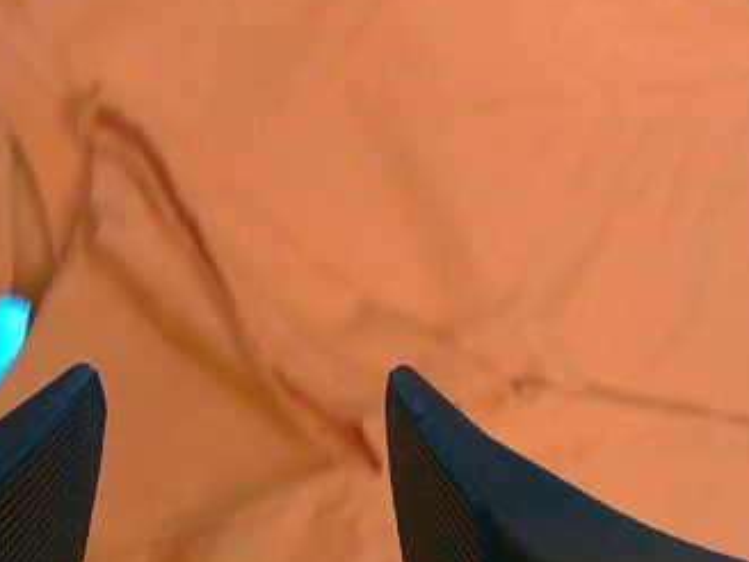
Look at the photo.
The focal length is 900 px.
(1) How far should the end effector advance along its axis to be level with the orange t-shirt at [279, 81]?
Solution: To be level with the orange t-shirt at [279, 81], the gripper must still advance 0.172 m.
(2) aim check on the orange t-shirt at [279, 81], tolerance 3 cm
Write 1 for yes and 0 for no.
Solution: 0
